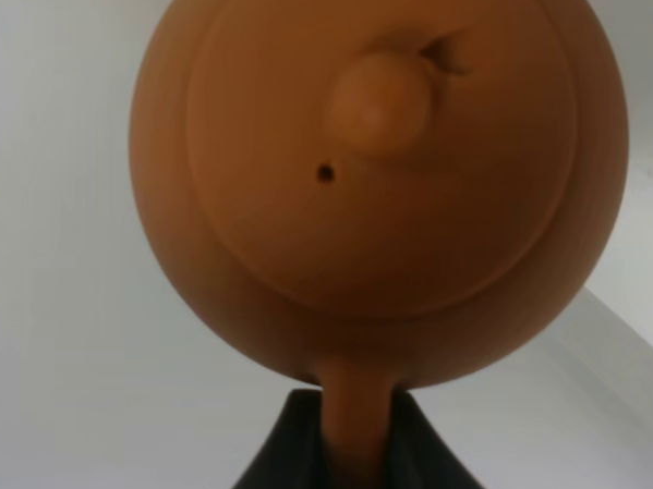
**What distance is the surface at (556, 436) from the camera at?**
14.2 in

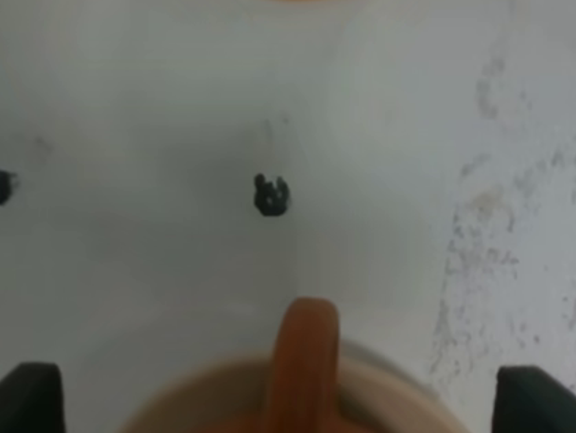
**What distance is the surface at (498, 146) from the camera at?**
7.9 in

